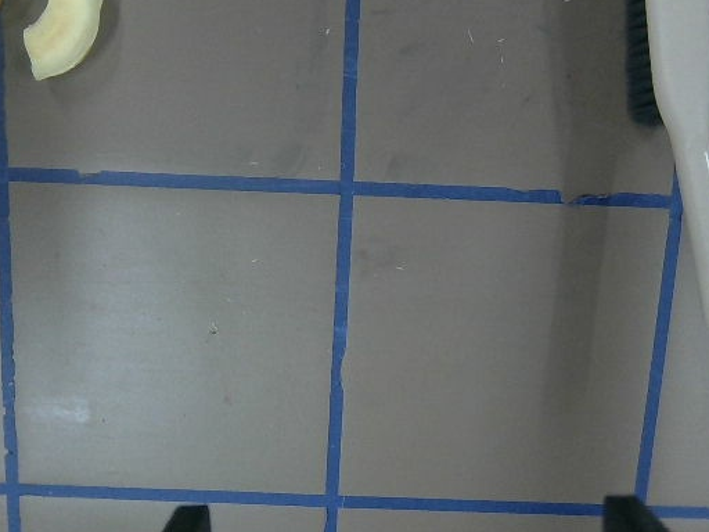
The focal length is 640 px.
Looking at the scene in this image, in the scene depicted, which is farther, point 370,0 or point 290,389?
point 290,389

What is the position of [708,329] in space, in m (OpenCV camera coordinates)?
(0.261, 0.047, 0.472)

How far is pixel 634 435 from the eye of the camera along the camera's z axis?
48.4 centimetres

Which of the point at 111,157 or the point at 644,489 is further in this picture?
the point at 644,489

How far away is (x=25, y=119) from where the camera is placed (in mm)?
449

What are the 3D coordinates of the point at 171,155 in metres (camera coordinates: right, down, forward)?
(-0.128, -0.077, 0.452)

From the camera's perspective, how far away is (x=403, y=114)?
17.70 inches

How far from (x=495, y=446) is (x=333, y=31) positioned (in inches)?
12.73

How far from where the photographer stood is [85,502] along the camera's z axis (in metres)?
0.49

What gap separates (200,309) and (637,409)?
1.098ft

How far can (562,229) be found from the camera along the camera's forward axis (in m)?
0.46

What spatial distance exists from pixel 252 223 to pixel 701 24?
1.027 ft

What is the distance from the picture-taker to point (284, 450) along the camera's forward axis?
48.3cm

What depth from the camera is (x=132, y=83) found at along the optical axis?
0.45m

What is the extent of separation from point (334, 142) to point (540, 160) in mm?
146

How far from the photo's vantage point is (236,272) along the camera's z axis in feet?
1.52

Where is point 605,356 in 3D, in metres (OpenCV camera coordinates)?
(0.186, 0.067, 0.475)

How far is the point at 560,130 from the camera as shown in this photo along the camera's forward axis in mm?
452

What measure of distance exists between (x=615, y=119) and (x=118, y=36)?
1.140 ft

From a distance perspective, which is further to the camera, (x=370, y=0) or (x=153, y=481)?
(x=153, y=481)

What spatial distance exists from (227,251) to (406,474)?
0.22m
